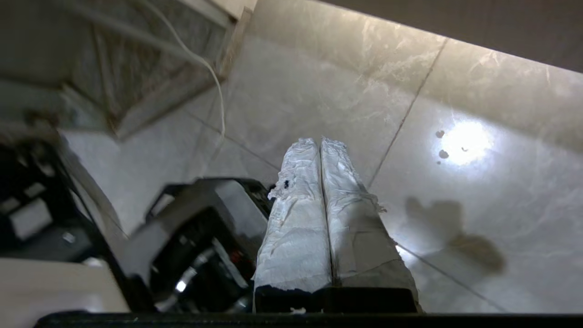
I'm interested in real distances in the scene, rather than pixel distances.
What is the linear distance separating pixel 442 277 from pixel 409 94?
42.4 centimetres

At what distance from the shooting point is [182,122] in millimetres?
1073

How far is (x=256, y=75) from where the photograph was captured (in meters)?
0.91

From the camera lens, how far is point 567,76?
0.55 m

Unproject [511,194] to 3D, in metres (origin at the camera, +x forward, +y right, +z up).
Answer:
(0.589, 0.438, -0.054)

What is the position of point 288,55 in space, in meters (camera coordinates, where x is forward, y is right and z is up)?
(0.855, -0.017, 0.327)

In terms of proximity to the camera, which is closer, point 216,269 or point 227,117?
point 216,269

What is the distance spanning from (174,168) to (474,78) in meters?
0.98

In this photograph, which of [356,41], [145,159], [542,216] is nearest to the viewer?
[542,216]

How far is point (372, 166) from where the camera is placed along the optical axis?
0.73 metres

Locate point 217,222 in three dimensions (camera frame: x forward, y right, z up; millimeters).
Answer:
(660, -174, -124)

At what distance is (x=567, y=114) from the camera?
21.59 inches

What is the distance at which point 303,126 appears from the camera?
830 millimetres

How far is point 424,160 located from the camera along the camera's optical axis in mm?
671

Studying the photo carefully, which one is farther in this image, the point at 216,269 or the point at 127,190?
the point at 127,190

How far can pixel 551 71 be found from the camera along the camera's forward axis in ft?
1.84

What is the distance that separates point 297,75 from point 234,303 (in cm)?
60.8

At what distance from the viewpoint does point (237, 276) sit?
2.049ft

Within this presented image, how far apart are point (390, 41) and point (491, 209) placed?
0.45 m

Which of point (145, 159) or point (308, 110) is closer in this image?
point (308, 110)

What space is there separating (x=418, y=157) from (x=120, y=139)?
1.21 m

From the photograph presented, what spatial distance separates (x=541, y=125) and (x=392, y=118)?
0.933 feet

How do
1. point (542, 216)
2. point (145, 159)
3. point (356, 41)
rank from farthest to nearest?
point (145, 159), point (356, 41), point (542, 216)
